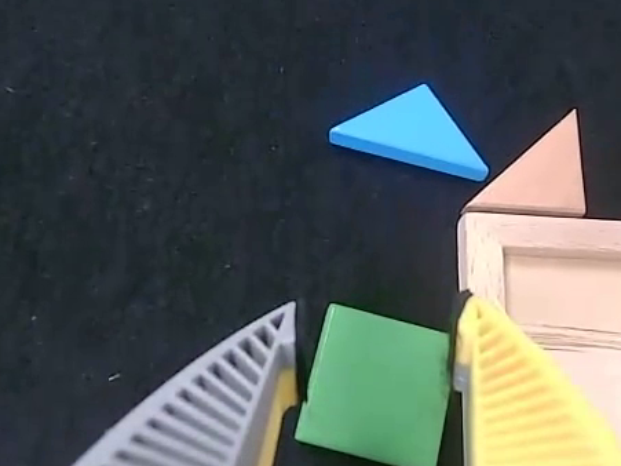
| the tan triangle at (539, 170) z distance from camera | 17.5 centimeters. |
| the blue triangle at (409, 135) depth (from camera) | 17.7 centimeters. |
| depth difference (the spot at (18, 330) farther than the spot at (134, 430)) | 7.1 centimeters. |
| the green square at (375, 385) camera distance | 15.4 centimeters. |
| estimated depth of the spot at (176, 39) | 19.2 centimeters. |
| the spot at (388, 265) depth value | 17.2 centimeters. |
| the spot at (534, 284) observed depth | 17.1 centimeters. |
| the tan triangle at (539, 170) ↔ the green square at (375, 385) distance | 7.7 centimeters. |
